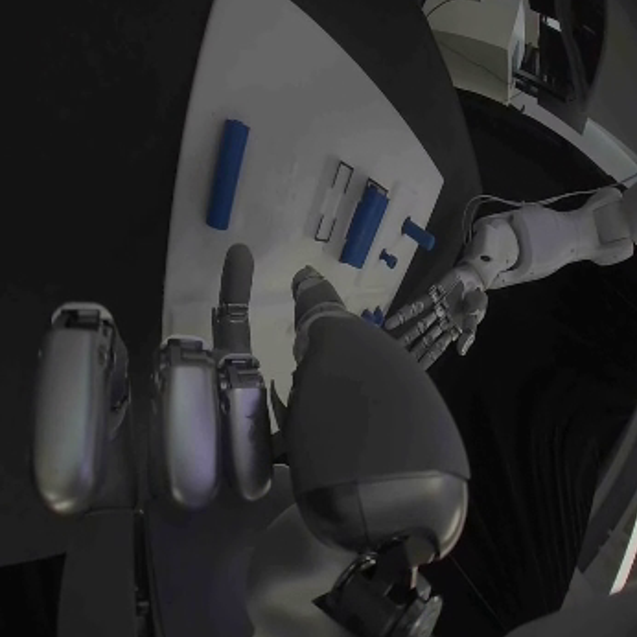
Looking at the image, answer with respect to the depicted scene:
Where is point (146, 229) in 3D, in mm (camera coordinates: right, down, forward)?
(-97, -43, 116)

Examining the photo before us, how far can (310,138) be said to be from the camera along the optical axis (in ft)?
0.54

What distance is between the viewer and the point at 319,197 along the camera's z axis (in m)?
0.20

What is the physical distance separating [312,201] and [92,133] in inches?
6.20

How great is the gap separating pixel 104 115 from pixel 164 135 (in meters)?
0.03

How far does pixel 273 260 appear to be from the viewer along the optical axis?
19.7 cm

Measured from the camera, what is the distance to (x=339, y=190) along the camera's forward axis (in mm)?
198

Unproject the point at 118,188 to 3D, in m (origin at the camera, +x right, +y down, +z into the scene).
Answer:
(-0.101, -0.056, 0.094)

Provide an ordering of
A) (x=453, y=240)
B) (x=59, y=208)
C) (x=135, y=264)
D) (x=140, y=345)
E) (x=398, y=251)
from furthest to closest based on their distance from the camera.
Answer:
(x=453, y=240)
(x=398, y=251)
(x=140, y=345)
(x=135, y=264)
(x=59, y=208)

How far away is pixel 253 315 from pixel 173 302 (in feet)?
0.21

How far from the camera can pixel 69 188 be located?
2.93 inches

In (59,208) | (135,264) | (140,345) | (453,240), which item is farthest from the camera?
(453,240)

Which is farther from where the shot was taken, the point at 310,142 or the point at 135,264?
the point at 310,142

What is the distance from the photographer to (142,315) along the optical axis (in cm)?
14.1

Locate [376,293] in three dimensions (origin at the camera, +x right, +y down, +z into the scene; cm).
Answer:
(8.5, -2.9, 36.2)

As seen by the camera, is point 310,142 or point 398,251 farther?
point 398,251

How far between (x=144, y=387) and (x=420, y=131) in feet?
1.21

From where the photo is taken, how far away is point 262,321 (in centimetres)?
20.6

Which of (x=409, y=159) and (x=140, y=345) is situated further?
(x=409, y=159)

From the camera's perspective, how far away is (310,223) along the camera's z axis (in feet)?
0.67

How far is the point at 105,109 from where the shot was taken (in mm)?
72

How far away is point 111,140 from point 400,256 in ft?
1.18

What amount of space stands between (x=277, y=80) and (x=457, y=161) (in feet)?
1.30
